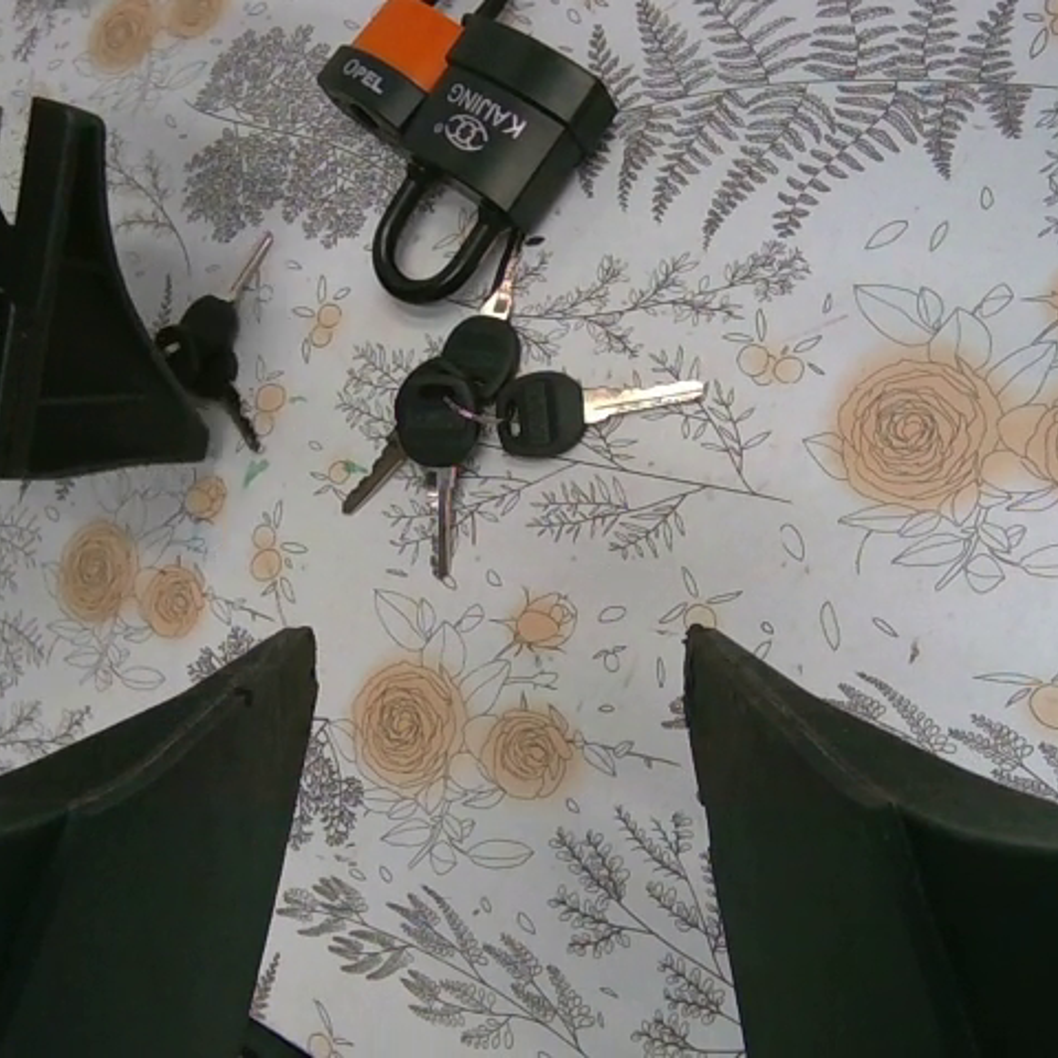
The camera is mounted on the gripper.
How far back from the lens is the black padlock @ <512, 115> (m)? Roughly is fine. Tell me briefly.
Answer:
Looking through the camera, the black padlock @ <512, 115> is about 0.27m away.
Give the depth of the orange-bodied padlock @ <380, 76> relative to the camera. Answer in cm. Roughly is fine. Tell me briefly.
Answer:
The orange-bodied padlock @ <380, 76> is at a depth of 29cm.
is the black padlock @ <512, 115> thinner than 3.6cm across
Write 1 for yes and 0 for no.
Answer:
0
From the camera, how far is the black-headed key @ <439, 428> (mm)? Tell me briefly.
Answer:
The black-headed key @ <439, 428> lies at roughly 267mm from the camera.
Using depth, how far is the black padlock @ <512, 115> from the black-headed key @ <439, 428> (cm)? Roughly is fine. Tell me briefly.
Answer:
The distance from the black padlock @ <512, 115> to the black-headed key @ <439, 428> is 10cm.
